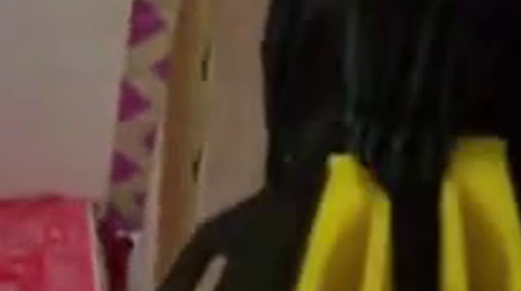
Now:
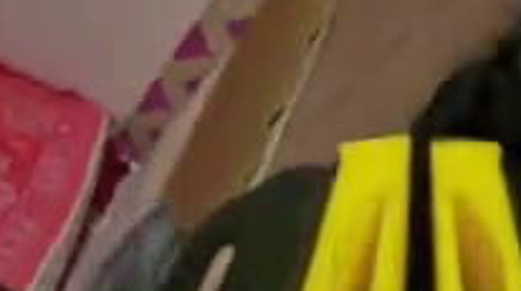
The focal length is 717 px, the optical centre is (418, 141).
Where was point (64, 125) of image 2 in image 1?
[53, 230]
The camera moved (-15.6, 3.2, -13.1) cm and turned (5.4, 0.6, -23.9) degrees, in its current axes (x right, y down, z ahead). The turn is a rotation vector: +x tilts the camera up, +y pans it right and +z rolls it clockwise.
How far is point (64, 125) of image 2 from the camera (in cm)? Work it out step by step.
In image 1: (53, 230)
Lens distortion: too large to triangulate
Depth by eye ≈ 353.4 cm
